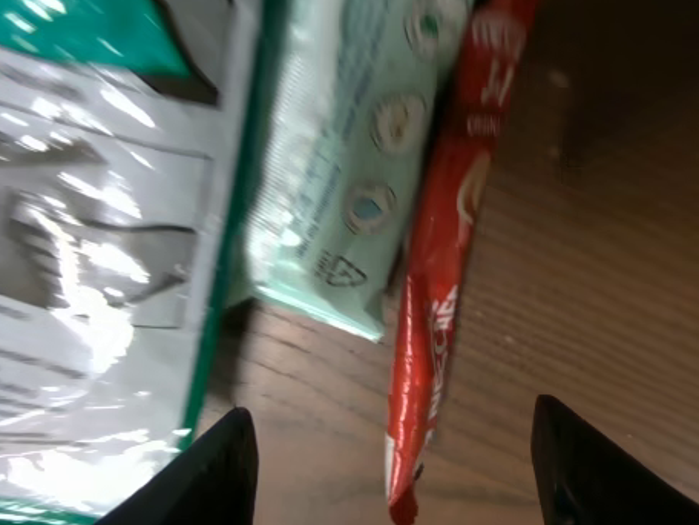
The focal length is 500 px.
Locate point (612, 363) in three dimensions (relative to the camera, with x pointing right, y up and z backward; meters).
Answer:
(0.084, -0.032, -0.152)

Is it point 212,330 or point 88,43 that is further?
point 212,330

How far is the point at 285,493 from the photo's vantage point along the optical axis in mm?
186

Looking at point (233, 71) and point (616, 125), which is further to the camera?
point (616, 125)

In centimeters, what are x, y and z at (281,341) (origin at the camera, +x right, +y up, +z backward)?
(-2.1, -2.5, -15.9)

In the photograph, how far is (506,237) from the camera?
0.139m

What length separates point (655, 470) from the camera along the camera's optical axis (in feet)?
0.551

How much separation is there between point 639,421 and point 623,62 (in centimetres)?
11.6

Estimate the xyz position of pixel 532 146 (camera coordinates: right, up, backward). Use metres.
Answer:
(0.049, 0.031, -0.128)

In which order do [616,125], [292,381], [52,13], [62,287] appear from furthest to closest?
[292,381] > [616,125] > [62,287] > [52,13]

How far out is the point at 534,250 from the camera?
14.0cm

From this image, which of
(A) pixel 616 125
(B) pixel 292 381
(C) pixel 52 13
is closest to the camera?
(C) pixel 52 13

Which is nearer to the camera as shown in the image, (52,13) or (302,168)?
(52,13)

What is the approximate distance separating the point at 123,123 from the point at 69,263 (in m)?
0.031

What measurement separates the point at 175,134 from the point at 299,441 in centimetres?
12.0

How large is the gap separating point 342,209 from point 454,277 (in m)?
0.033

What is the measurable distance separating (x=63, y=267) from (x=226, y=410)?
87 millimetres

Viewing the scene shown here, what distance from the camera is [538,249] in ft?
0.458

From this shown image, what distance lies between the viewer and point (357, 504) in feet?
0.608

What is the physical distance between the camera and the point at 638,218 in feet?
0.437

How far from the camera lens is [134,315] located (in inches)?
4.24

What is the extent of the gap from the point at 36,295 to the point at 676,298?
16.6 cm

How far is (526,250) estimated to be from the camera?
0.459 ft
